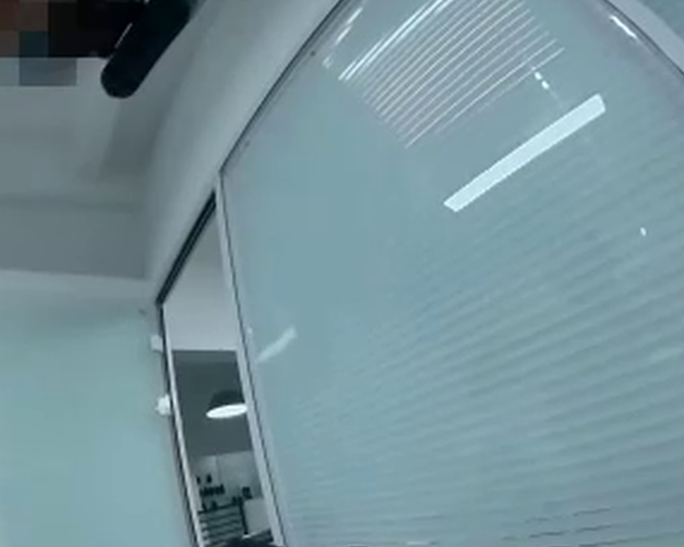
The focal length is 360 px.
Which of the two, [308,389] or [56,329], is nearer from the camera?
[308,389]

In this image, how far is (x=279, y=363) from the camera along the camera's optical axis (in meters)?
0.884

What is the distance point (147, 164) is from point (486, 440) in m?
2.705

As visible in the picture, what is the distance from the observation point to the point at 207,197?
4.694 feet

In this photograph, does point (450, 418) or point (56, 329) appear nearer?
point (450, 418)

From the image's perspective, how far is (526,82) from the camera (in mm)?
526

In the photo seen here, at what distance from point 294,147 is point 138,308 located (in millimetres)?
1352

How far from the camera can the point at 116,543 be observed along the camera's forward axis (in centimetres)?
110.0

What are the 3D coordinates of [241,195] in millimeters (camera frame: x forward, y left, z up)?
(1186, 323, 260)

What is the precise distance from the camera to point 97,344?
157.0 centimetres

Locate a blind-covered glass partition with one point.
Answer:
(606, 322)

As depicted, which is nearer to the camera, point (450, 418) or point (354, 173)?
point (450, 418)

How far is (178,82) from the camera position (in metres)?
2.076

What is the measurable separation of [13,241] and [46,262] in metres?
0.260

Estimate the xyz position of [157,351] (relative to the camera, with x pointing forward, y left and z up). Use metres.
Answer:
(1.730, 0.962, -0.368)

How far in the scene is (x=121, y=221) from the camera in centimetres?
218.4

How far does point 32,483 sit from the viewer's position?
3.456 feet

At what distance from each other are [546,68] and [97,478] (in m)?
1.947
